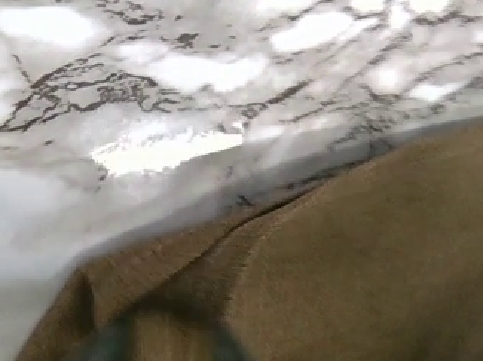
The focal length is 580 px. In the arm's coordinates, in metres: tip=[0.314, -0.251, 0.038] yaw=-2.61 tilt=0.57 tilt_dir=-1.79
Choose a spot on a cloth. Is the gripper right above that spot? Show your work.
Cloth: at (378, 291)
Going straight down, the gripper lands at: (150, 311)
Offset right in the picture ≈ 0.084 m
Offset up in the picture ≈ -0.016 m (as if seen from straight overhead; perspective puts the point's pixel above the landing spot)
Picture right, in the arm's axes = (cos(yaw), sin(yaw)) = (cos(-2.61), sin(-2.61)) = (-0.862, -0.507)
Picture up, in the arm's axes = (-sin(yaw), cos(yaw)) = (0.507, -0.862)
Move = offset right · picture right + offset up · picture up = 0.084 · (-0.862, -0.507) + (-0.016) · (0.507, -0.862) = (-0.081, -0.029) m
New position = tip + move = (0.314, -0.251) + (-0.081, -0.029) = (0.233, -0.280) m
Distance to move = √((-0.081)² + (-0.029)²) = 0.086 m
Lined up (within 0.02 m)? 0.086 ≥ 0.02, so no
